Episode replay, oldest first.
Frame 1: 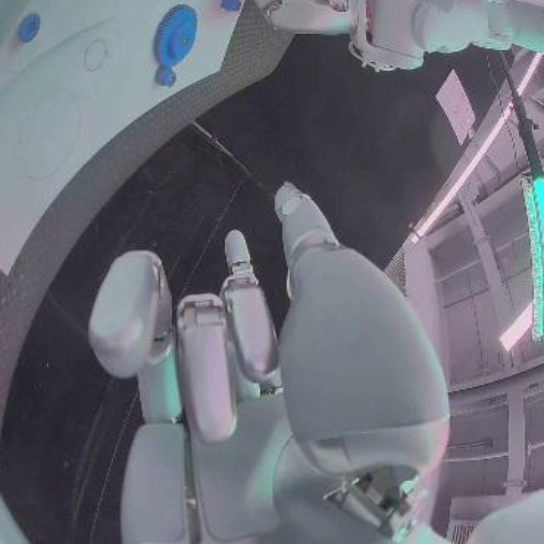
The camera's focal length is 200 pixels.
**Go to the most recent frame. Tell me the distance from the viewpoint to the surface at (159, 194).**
68.3 cm

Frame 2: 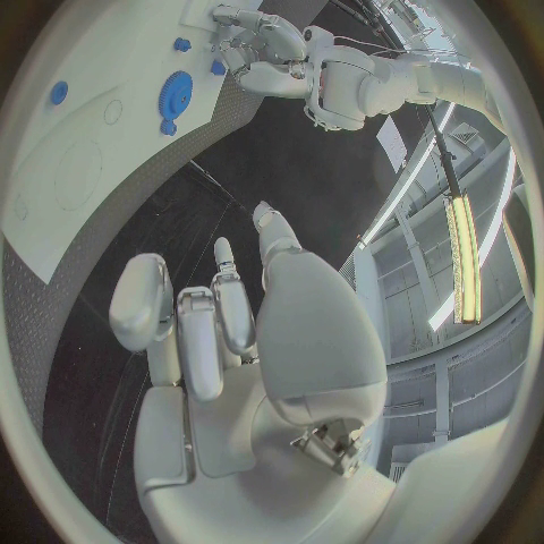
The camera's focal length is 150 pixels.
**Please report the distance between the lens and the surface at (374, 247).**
256.3 cm

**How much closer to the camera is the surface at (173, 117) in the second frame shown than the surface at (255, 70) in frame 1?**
28.6 cm

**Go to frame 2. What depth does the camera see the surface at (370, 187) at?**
90.3 cm

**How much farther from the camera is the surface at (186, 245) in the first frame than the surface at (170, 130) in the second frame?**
57.0 cm

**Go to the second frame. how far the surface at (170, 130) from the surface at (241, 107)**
34.3 cm

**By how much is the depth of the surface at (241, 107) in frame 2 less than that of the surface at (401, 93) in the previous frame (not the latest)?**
30.5 cm

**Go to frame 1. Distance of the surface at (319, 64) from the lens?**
68.7 cm

